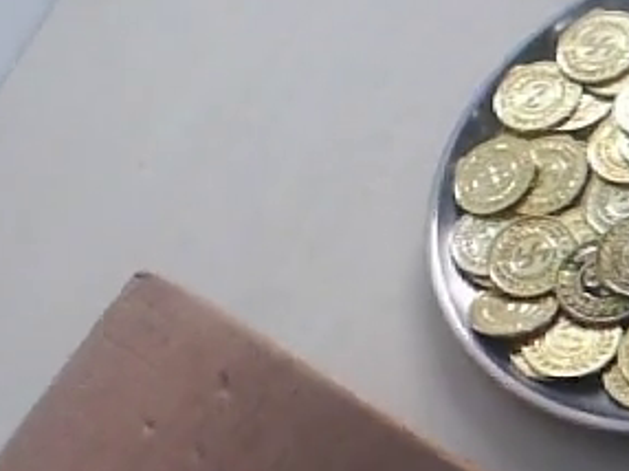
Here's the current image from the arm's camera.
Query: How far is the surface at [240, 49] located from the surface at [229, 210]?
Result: 10.1 centimeters
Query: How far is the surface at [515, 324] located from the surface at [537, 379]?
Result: 2.4 centimeters
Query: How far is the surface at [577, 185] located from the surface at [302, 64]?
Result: 17.8 centimeters
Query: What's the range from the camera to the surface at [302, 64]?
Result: 53.2 centimeters
